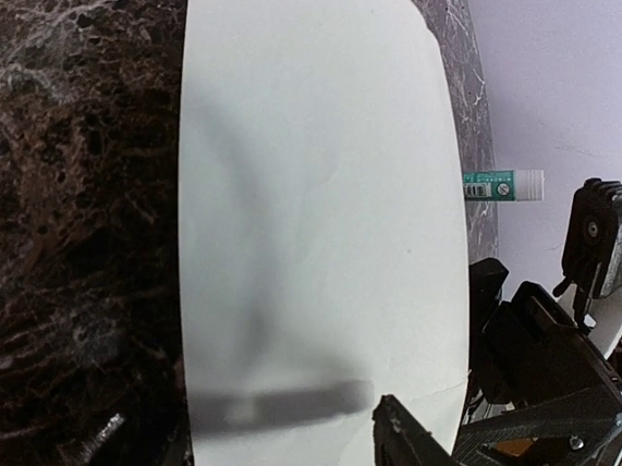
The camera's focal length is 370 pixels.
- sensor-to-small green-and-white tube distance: 236 millimeters.
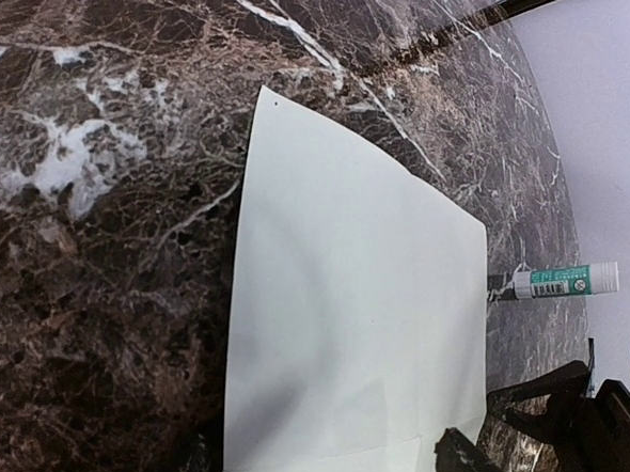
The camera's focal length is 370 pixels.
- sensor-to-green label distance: 234 millimeters.
